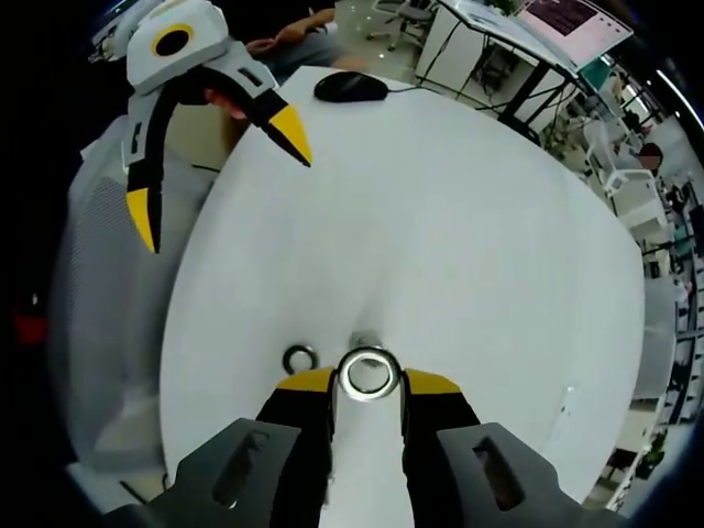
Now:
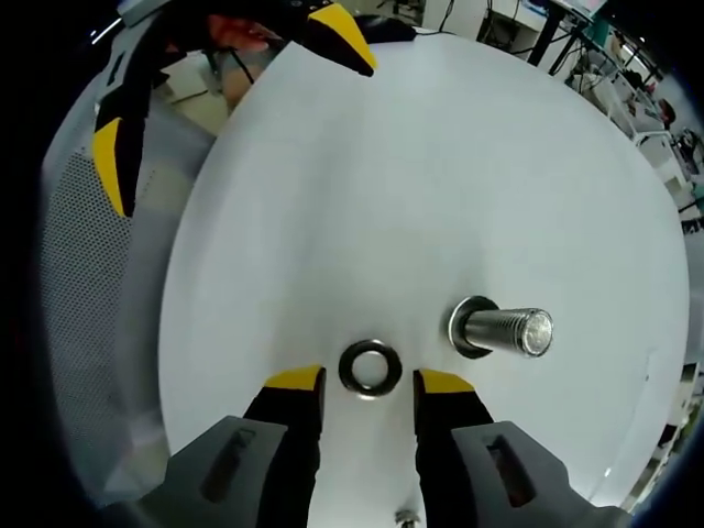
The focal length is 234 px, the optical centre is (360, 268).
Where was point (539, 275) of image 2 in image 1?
[427, 317]
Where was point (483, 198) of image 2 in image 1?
[391, 261]
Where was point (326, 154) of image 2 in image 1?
[289, 219]
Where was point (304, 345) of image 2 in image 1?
[264, 343]
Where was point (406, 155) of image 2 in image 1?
[342, 226]
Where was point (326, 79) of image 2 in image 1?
hidden
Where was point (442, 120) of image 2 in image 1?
[378, 194]
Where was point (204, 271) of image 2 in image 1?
[204, 288]
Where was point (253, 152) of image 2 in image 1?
[241, 206]
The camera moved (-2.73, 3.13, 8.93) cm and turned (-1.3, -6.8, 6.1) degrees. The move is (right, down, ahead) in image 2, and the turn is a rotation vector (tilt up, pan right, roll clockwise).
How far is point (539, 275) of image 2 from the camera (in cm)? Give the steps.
Same point in image 1: (427, 317)
Lens distortion: too large to triangulate
Estimated depth ≈ 13.1 cm
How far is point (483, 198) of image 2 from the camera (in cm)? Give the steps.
Same point in image 1: (391, 261)
Lens distortion: too large to triangulate
Estimated depth ≈ 14.3 cm
